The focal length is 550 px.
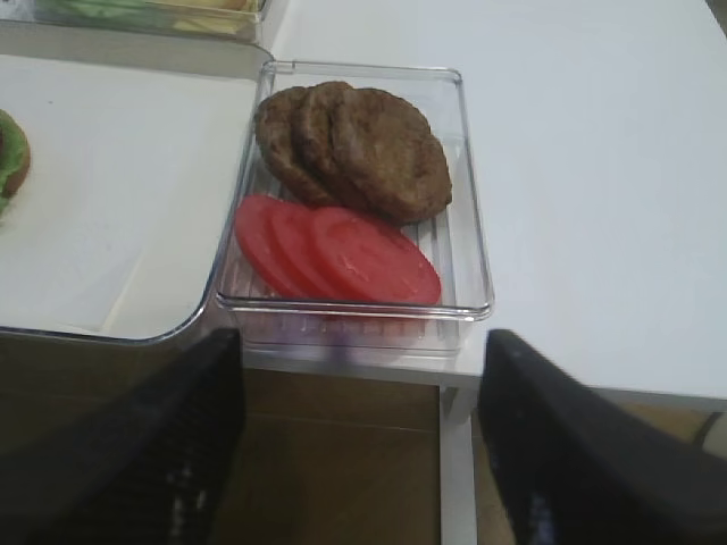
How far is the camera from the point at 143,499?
7.1cm

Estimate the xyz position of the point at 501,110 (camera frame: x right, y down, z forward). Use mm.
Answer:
(104, -112, 430)

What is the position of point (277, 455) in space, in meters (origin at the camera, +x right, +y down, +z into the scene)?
(-0.163, 0.368, 1.021)

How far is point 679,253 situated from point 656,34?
26.1 centimetres

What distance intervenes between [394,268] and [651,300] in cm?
15.7

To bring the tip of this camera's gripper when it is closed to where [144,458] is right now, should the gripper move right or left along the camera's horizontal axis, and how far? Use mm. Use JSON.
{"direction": "left", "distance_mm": 28}

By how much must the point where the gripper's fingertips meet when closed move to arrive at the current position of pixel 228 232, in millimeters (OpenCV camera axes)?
(-70, -37, 163)

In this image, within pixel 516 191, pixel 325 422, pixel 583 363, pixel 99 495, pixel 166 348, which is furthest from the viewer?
pixel 325 422

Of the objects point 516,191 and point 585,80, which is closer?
point 516,191

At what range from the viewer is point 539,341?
309 mm

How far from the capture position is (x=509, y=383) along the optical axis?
0.337 feet

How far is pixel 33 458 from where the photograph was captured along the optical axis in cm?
6.7

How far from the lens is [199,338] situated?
29.1 centimetres

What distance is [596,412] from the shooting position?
0.271 feet

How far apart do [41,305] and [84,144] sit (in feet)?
0.42

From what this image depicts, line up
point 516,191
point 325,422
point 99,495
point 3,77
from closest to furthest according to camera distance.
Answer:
point 99,495
point 516,191
point 3,77
point 325,422

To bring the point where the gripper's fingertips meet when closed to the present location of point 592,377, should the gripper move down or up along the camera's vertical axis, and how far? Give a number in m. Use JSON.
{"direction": "down", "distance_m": 0.040}

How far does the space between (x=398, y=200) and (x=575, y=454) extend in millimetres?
245

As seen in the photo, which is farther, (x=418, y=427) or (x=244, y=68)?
(x=418, y=427)

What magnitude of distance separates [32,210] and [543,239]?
12.46 inches

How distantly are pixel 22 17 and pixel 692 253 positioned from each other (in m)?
0.50

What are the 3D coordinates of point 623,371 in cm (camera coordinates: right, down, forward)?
(13.8, 6.3, 30.1)

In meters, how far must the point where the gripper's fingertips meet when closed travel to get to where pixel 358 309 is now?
0.13

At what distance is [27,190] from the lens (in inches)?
13.73

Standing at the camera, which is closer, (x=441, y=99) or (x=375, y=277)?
(x=375, y=277)

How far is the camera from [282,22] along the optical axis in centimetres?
48.5

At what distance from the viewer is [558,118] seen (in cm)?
42.7
